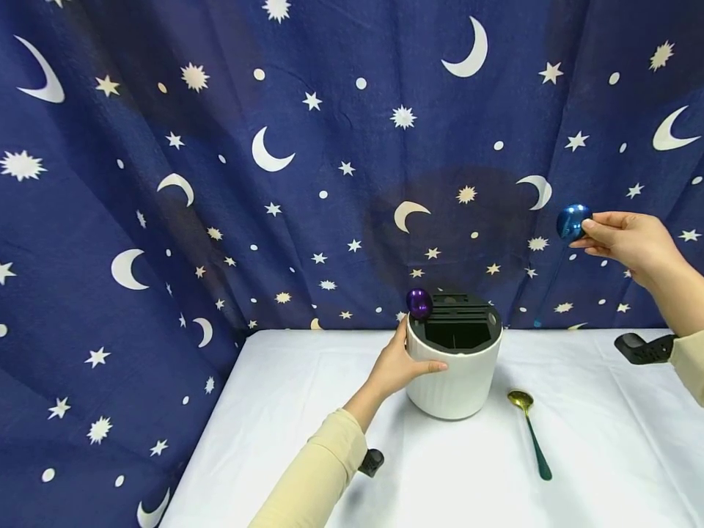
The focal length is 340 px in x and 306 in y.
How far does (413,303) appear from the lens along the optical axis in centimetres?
53.6

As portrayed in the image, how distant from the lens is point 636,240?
0.345 m

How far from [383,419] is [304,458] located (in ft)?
0.900

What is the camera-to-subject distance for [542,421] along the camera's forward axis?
22.68 inches

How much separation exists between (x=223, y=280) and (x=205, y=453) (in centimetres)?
35.6

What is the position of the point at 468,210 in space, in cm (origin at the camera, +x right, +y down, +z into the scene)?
(19.1, -9.9, 55.5)

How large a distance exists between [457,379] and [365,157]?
0.395 m

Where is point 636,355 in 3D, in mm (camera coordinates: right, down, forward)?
(293, 105, 338)

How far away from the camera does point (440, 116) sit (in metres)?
0.458

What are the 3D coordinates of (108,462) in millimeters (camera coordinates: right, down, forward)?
(-328, 300, 488)

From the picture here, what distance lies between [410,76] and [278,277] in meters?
0.477

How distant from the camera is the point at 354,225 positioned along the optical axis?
2.004 feet

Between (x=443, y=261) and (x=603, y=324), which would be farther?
(x=603, y=324)

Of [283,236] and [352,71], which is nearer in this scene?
[352,71]

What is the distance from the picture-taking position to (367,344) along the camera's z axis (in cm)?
78.0

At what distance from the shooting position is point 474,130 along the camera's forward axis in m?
0.476

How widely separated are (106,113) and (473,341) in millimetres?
657

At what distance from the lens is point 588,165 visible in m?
0.462

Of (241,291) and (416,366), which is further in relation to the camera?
(241,291)

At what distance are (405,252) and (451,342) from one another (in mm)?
191

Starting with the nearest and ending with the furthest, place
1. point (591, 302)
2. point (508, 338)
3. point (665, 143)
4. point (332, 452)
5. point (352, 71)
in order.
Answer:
point (332, 452)
point (352, 71)
point (665, 143)
point (591, 302)
point (508, 338)

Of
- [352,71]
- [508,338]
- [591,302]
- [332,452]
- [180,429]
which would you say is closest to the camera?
[332,452]

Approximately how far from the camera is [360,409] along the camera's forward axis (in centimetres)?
45.0
